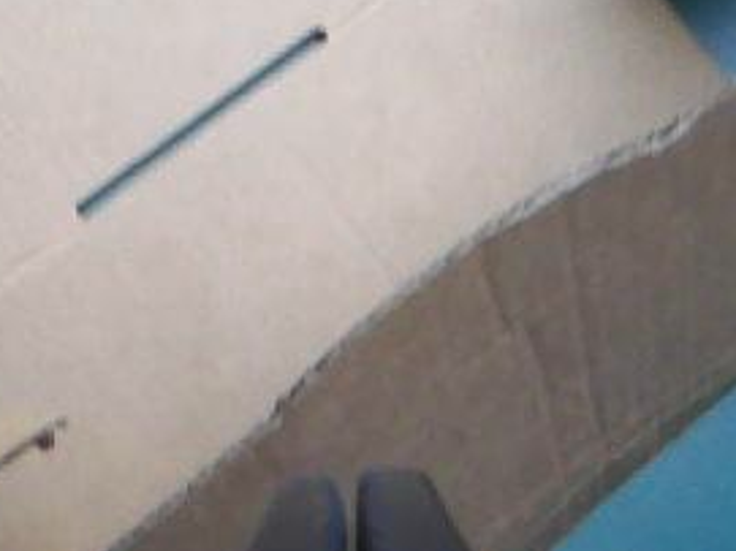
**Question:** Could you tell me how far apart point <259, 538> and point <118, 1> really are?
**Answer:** 184 millimeters

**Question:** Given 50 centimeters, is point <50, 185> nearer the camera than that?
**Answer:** Yes

